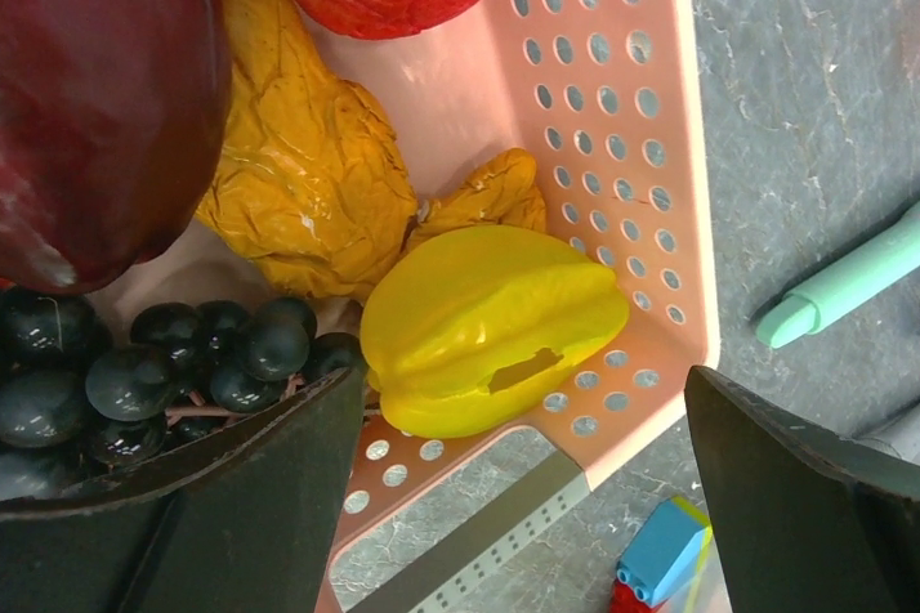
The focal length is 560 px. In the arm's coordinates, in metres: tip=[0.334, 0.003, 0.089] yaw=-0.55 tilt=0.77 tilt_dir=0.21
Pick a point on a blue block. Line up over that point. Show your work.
Blue block: at (656, 565)
Where the gripper would land: (508, 369)
Offset right in the image: about 0.144 m
Offset up in the image: about -0.210 m
Image right, in the arm's axes = (cos(yaw), sin(yaw)) = (cos(-0.55), sin(-0.55)) = (0.853, -0.523)
Image up, in the arm's axes = (-sin(yaw), cos(yaw)) = (0.523, 0.853)
Move = offset right * image right + offset up * image up = 0.144 * (0.853, -0.523) + (-0.210) * (0.523, 0.853) = (0.013, -0.254) m
Target = tip + move = (0.334, 0.003) + (0.013, -0.254) = (0.347, -0.251) m
Length of the move = sqrt(0.013^2 + (-0.254)^2) = 0.254 m
Lined up before the move (within 0.02 m)? 0.254 >= 0.02, so no
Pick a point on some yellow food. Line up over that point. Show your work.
Yellow food: at (492, 309)
Where the gripper would land: (508, 369)
Offset right in the image: about -0.002 m
Offset up in the image: about 0.017 m
Image right, in the arm's axes = (cos(yaw), sin(yaw)) = (cos(-0.55), sin(-0.55)) = (0.853, -0.523)
Image up, in the arm's axes = (-sin(yaw), cos(yaw)) = (0.523, 0.853)
Move = offset right * image right + offset up * image up = -0.002 * (0.853, -0.523) + 0.017 * (0.523, 0.853) = (0.007, 0.016) m
Target = tip + move = (0.334, 0.003) + (0.007, 0.016) = (0.341, 0.019) m
Length of the move = sqrt(0.007^2 + 0.016^2) = 0.017 m
Lined up before the move (within 0.02 m)? 0.017 < 0.02, so yes
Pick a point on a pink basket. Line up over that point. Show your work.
Pink basket: at (550, 76)
Where the gripper would land: (508, 369)
Offset right in the image: about 0.043 m
Offset up in the image: about 0.077 m
Image right, in the arm's axes = (cos(yaw), sin(yaw)) = (cos(-0.55), sin(-0.55)) = (0.853, -0.523)
Image up, in the arm's axes = (-sin(yaw), cos(yaw)) = (0.523, 0.853)
Move = offset right * image right + offset up * image up = 0.043 * (0.853, -0.523) + 0.077 * (0.523, 0.853) = (0.077, 0.043) m
Target = tip + move = (0.334, 0.003) + (0.077, 0.043) = (0.411, 0.046) m
Length of the move = sqrt(0.077^2 + 0.043^2) = 0.088 m
Lined up before the move (within 0.02 m)? 0.088 >= 0.02, so no
